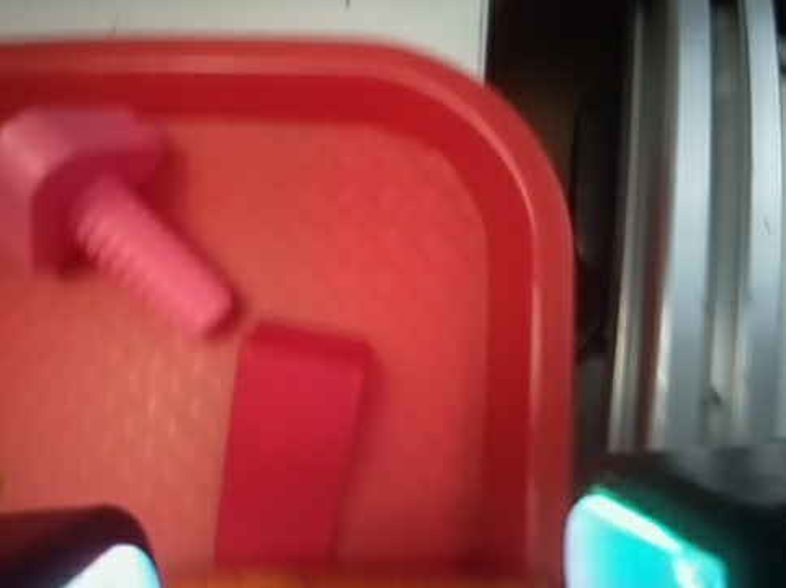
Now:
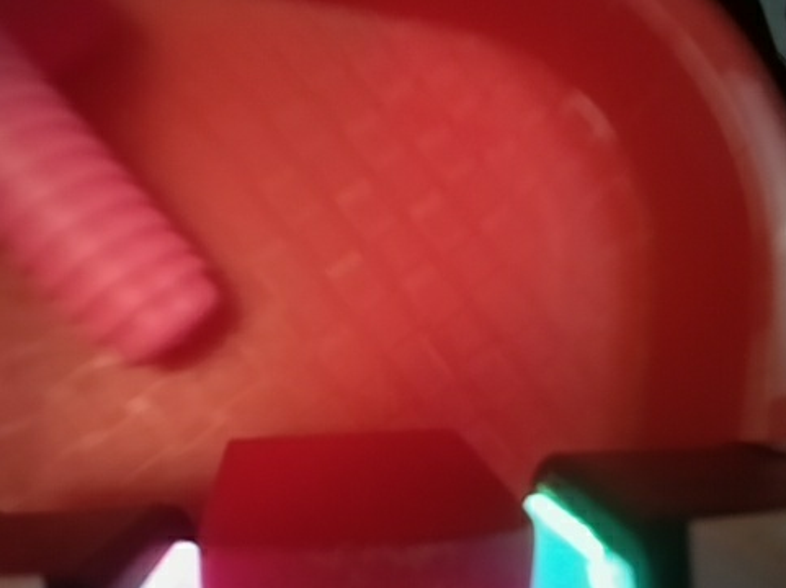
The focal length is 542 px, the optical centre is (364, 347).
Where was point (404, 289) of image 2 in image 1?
[336, 285]
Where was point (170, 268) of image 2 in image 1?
[206, 286]
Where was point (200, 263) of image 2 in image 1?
[221, 282]
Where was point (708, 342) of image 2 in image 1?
[513, 298]
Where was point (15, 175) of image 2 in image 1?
[127, 251]
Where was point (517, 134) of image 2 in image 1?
[398, 186]
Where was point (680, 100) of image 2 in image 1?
[486, 156]
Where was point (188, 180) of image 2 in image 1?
[212, 237]
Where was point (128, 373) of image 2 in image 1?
[191, 347]
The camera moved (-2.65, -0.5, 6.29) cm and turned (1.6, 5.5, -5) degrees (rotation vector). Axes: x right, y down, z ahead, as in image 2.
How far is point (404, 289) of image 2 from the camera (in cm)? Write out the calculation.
In image 1: (336, 285)
Lens distortion: small
Corrected for the turn = (336, 285) rotated by (-1.6, -5.5, 5) degrees = (289, 295)
Parallax in x = 289 - 404 = -115 px
Pixels from centre = 289 - 364 = -75 px
Depth = (focal length · move right - pixels from centre · move ahead) / parallax = (542 · (-2.65) - (-75) · 6.29) / (-115) = (-1436.3 - (-471.75)) / (-115) = -964.55 / (-115) = 8.4 cm
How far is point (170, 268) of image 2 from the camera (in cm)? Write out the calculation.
In image 1: (206, 286)
Lens distortion: small
Corrected for the turn = (206, 286) rotated by (-1.6, -5.5, 5) degrees = (154, 283)
Parallax in x = 154 - 170 = -16 px
Pixels from centre = 154 - 364 = -210 px
Depth = (focal length · move right - pixels from centre · move ahead) / parallax = (542 · (-2.65) - (-210) · 6.29) / (-16) = (-1436.3 - (-1320.9)) / (-16) = -115.4 / (-16) = 7.2 cm
